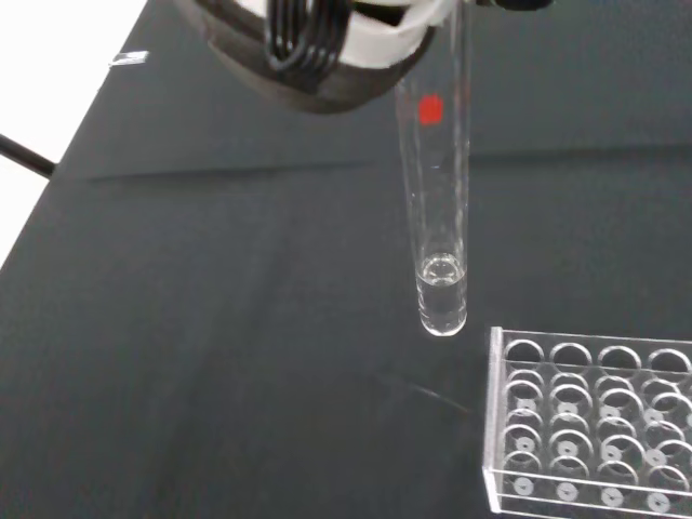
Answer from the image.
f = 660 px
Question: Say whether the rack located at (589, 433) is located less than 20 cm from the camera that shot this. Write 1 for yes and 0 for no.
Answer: 0

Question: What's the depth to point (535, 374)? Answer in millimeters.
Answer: around 423 mm

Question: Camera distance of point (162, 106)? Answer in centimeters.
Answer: around 69.2 cm

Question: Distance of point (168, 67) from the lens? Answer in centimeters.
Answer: around 73.1 cm

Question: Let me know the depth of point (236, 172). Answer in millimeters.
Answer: around 606 mm

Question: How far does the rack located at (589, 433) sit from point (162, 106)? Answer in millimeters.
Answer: around 520 mm

